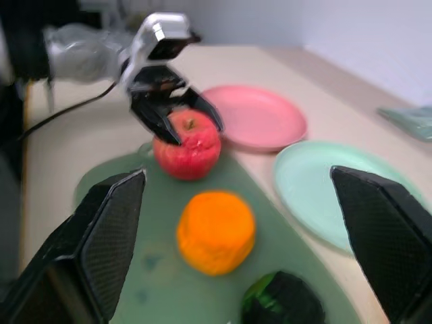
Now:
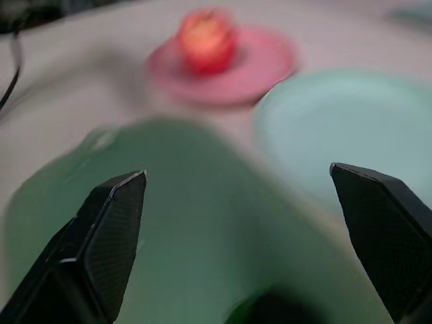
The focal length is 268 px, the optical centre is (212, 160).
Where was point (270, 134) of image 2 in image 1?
[283, 179]
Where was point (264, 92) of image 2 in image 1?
[281, 147]
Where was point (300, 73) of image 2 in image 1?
[309, 139]
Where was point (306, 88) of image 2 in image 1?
[313, 151]
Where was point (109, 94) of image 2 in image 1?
hidden
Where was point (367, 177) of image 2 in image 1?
on the gripper
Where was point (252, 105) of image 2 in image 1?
[271, 154]
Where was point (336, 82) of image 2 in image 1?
[335, 152]
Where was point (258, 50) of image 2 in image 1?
[279, 113]
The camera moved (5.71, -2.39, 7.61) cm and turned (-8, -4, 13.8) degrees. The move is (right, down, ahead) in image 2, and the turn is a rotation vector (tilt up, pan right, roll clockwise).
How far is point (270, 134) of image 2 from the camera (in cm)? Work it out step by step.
In image 1: (283, 179)
Lens distortion: small
Without the rotation = (283, 179) rotated by (8, 4, -13.8) degrees = (302, 122)
Shift in x = 302 - 270 = 32 px
Pixels from centre = 302 - 212 = 90 px
Depth = (focal length · move right - pixels from centre · move ahead) / shift = (268 · 5.71 - 90 · 7.61) / 32 = (1530.28 - 684.9) / 32 = 845.38 / 32 = 26.4 cm
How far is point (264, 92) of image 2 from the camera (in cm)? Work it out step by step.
In image 1: (281, 147)
Lens distortion: small
Without the rotation = (281, 147) rotated by (8, 4, -13.8) degrees = (293, 89)
Shift in x = 293 - 264 = 29 px
Pixels from centre = 293 - 212 = 81 px
Depth = (focal length · move right - pixels from centre · move ahead) / shift = (268 · 5.71 - 81 · 7.61) / 29 = (1530.28 - 616.41) / 29 = 913.87 / 29 = 31.5 cm
